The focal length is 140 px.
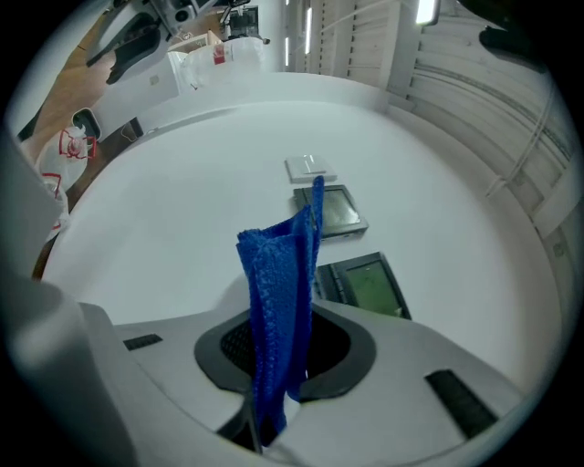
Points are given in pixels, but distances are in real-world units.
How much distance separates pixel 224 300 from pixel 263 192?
0.16m

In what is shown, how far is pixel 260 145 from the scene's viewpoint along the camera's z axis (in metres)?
0.33

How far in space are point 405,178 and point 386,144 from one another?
0.781 ft

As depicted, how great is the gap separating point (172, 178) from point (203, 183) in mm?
109

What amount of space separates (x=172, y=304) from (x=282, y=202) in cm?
19.0

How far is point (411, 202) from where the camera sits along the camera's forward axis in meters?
0.22

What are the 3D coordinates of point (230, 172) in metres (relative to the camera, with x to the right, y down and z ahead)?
(-0.123, -0.116, 0.251)

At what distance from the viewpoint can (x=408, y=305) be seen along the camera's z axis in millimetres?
119

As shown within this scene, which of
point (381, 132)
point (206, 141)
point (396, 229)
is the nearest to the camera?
point (396, 229)

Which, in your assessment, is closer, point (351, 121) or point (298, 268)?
point (298, 268)

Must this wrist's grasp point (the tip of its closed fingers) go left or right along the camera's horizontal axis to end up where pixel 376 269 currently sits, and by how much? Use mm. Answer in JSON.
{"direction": "right", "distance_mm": 100}

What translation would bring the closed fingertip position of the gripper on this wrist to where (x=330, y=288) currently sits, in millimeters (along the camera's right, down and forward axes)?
(45, 3, 19)

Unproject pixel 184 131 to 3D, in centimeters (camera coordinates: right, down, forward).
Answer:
(-54.2, -50.1, 50.0)

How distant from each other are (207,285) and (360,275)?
0.16 meters

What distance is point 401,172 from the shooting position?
28.8 centimetres

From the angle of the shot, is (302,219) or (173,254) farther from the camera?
(173,254)

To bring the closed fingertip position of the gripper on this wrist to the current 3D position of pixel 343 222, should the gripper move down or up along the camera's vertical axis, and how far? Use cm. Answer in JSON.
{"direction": "up", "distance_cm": 6.4}

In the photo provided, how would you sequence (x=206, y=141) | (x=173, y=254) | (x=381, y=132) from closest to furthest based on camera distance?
(x=173, y=254) < (x=206, y=141) < (x=381, y=132)

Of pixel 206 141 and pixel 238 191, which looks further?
pixel 206 141

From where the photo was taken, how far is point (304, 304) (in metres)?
0.07

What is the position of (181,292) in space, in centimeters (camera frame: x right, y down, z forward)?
(-11.8, 6.6, 11.6)

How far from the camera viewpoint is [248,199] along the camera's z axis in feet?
0.67

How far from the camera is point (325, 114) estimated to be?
602 millimetres

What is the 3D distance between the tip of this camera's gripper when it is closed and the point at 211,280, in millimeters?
80

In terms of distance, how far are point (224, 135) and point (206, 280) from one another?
0.50 m

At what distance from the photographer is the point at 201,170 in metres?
0.26

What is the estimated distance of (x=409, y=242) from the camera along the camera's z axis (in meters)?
0.17
